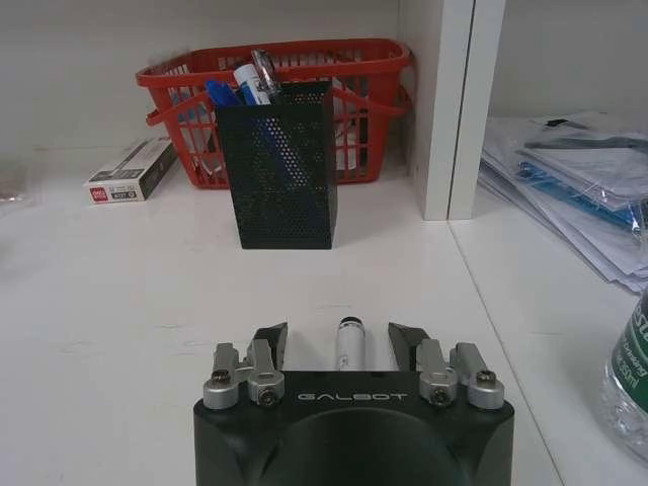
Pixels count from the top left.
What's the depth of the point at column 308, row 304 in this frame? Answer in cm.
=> 24.8
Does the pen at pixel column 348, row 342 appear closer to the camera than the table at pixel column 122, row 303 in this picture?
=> Yes.
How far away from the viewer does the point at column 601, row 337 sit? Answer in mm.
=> 211
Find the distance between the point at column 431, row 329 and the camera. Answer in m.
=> 0.223
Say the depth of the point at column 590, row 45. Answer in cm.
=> 45.2
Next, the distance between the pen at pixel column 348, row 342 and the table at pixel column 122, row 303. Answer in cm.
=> 15.7
